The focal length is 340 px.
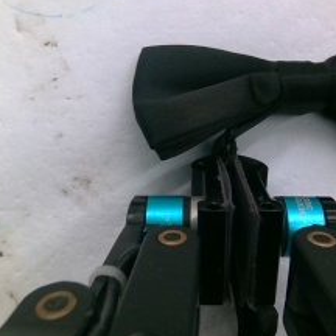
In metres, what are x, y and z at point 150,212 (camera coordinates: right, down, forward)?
(-0.004, 0.011, 0.083)

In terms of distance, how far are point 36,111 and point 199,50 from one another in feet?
0.202

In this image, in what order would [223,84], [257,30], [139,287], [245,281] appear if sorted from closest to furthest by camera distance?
[139,287]
[245,281]
[223,84]
[257,30]

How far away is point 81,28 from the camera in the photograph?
0.129m

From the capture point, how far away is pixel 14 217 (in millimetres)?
117

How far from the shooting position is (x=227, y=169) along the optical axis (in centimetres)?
8.9

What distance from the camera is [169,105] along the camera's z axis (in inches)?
3.85

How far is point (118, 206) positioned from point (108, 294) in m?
0.053

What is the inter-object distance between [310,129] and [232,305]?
0.064 metres

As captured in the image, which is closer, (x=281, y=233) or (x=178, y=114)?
(x=281, y=233)

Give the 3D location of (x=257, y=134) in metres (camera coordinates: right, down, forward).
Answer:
(0.031, -0.012, 0.116)

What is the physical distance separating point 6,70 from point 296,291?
4.75 inches

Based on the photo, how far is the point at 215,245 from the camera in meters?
0.078

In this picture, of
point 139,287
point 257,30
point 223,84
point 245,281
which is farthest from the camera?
point 257,30

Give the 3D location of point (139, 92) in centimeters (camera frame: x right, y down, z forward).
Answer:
(-0.9, -2.5, 11.2)

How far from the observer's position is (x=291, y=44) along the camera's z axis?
0.396 feet

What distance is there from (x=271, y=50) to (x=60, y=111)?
7.9 cm

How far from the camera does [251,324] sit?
80mm

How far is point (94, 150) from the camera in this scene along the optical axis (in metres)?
0.119

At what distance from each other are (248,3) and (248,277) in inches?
3.95

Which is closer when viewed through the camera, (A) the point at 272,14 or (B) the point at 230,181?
(B) the point at 230,181

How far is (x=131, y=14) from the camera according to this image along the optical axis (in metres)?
0.128

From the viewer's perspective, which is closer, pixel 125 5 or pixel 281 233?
pixel 281 233
